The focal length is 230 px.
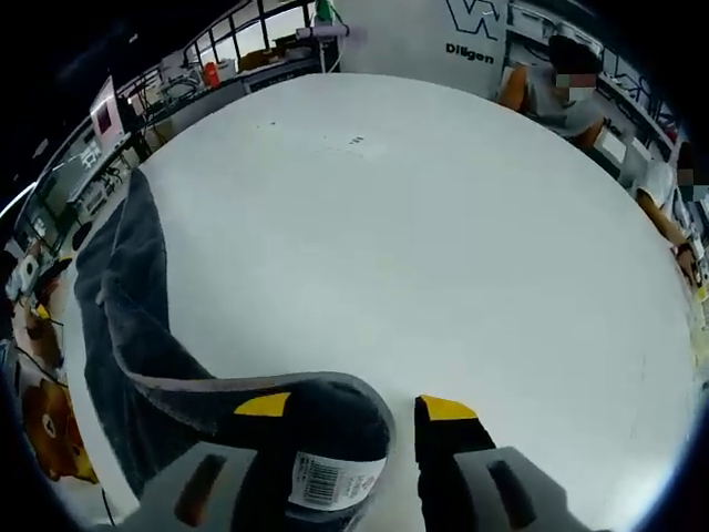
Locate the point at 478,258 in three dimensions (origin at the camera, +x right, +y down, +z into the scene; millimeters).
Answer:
(100, -22, 173)

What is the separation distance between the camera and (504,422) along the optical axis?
0.111 m

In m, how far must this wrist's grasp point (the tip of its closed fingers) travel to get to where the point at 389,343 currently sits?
0.028

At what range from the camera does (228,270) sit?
182mm

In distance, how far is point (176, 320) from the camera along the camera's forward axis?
0.159 m

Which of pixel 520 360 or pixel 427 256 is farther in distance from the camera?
pixel 427 256

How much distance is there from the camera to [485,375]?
129 mm

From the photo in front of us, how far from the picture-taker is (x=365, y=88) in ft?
1.505

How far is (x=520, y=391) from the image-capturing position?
120 millimetres

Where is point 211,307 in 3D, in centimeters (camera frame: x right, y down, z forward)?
(-11.9, 1.8, 16.5)

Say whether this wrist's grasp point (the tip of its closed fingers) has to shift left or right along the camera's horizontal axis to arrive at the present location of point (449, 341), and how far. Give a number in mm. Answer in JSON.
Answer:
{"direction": "right", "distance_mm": 50}

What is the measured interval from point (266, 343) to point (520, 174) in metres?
0.359

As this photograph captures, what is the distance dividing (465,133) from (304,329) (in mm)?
383

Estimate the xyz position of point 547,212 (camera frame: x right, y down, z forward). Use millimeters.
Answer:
(231, -89, 202)

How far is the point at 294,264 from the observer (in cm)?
18.0

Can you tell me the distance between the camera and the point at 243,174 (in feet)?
0.853

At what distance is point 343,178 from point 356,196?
35 millimetres

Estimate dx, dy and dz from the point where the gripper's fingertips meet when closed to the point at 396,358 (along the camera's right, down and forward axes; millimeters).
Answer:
(13, -9, 13)

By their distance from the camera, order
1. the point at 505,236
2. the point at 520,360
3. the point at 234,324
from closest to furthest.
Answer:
1. the point at 520,360
2. the point at 234,324
3. the point at 505,236

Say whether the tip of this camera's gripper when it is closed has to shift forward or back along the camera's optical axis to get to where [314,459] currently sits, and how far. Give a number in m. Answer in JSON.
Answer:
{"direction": "back", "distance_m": 0.045}

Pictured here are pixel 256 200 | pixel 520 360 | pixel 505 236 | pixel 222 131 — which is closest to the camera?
pixel 520 360

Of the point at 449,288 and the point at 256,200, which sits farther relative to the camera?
the point at 256,200

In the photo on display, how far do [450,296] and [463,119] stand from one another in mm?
401

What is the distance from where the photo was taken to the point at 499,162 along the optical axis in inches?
9.89

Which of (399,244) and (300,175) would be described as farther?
(300,175)

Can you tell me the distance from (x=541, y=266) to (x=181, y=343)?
32.3cm

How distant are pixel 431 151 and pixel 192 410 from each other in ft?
1.190
